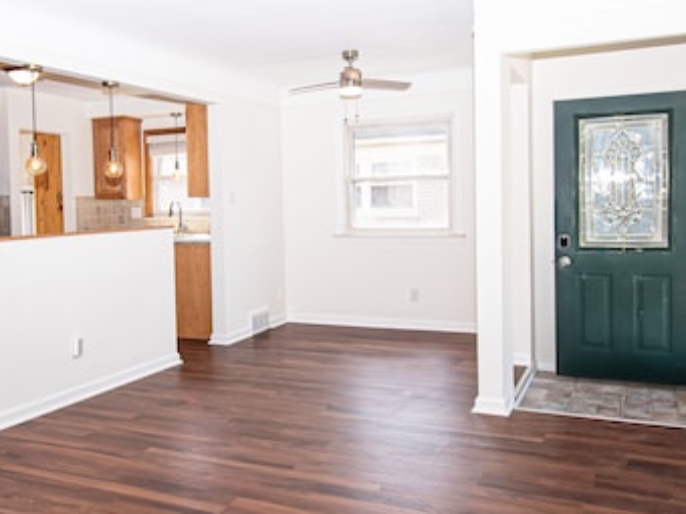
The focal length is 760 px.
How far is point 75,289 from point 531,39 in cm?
314

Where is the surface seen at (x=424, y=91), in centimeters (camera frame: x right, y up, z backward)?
(76, 157, -729)

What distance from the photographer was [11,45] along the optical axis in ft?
13.4

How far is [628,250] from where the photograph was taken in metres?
5.40

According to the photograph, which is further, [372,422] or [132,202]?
[132,202]

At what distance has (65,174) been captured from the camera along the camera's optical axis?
24.3 ft

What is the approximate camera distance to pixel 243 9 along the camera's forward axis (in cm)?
445

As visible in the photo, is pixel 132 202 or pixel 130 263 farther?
pixel 132 202

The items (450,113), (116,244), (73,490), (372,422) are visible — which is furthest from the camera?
(450,113)

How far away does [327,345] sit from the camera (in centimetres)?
663

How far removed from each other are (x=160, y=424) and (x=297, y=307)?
12.0 ft

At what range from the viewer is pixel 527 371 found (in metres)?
5.64

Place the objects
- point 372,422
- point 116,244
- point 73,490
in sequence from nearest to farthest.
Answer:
point 73,490, point 372,422, point 116,244

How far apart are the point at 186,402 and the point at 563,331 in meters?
2.70

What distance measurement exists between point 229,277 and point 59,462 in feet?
10.5

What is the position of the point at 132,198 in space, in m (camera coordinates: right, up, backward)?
(-2.22, 0.62, -7.73)

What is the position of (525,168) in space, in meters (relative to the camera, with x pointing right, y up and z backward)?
(1.25, 0.62, -5.46)

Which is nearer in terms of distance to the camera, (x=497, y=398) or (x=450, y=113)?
(x=497, y=398)

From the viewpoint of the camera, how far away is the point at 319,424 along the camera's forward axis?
435 cm

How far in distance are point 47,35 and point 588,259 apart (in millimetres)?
3872

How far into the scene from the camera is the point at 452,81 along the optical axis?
7159 mm

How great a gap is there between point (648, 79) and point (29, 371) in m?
4.42

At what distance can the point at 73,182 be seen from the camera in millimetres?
7528
